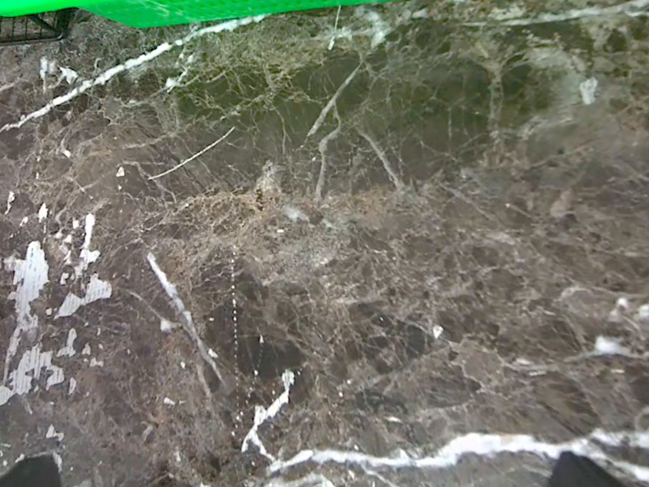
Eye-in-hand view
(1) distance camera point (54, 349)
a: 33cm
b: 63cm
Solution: a
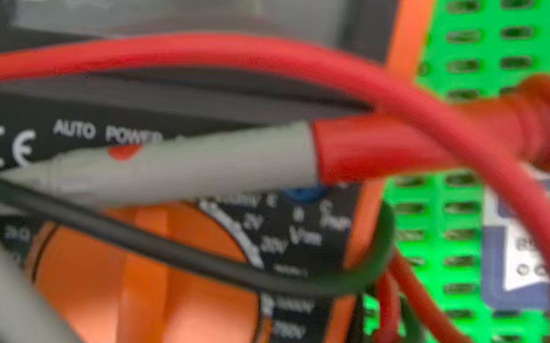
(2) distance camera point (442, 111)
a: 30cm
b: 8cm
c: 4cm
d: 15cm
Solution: b
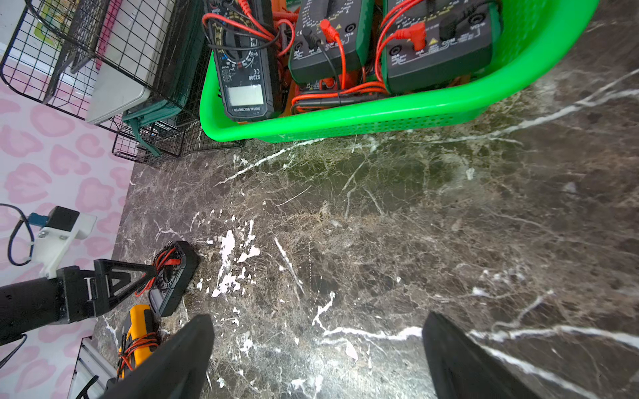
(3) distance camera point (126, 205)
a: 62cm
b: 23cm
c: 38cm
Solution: a
